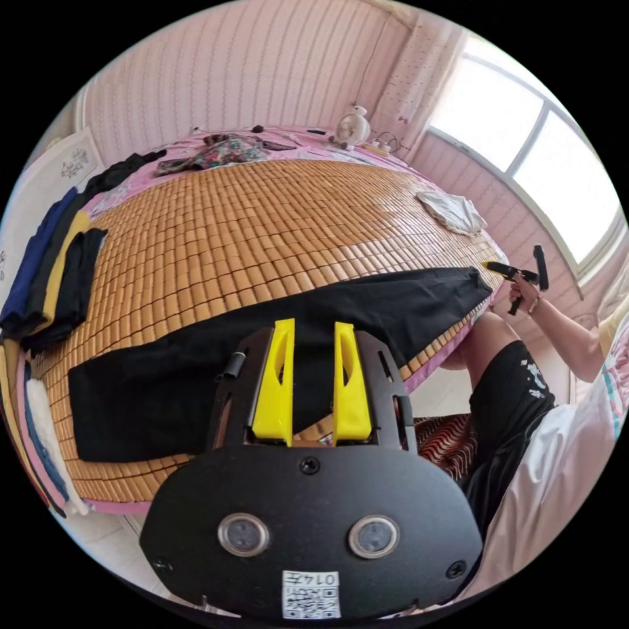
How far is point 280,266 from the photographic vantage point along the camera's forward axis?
1.068ft

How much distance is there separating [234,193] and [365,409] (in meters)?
0.593

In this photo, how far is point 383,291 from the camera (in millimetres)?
330

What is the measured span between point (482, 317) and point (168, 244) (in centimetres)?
85.6

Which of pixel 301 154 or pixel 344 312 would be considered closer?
pixel 344 312

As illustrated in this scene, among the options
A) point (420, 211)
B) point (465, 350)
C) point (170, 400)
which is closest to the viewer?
point (170, 400)

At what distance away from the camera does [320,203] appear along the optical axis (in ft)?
1.531

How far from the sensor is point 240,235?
13.75 inches

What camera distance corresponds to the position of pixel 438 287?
15.03 inches

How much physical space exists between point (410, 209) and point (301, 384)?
0.735 metres

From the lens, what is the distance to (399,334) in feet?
0.987

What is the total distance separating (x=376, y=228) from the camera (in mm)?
459

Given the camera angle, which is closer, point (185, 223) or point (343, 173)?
point (185, 223)

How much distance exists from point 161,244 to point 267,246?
0.818 ft

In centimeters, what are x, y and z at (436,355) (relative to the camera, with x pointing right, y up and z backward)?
(25.1, -7.3, -33.5)

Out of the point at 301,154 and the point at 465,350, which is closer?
the point at 465,350

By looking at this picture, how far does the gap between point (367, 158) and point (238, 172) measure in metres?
0.831

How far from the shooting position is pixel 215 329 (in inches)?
9.30

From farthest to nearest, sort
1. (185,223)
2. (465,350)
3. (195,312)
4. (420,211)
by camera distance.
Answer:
(420,211) → (465,350) → (185,223) → (195,312)

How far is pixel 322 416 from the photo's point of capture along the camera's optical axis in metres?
0.225

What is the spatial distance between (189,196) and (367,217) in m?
0.537

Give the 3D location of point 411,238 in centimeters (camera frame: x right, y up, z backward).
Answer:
(28.3, 24.6, -47.5)

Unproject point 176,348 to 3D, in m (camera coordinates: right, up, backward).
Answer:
(-0.195, -0.038, -0.211)
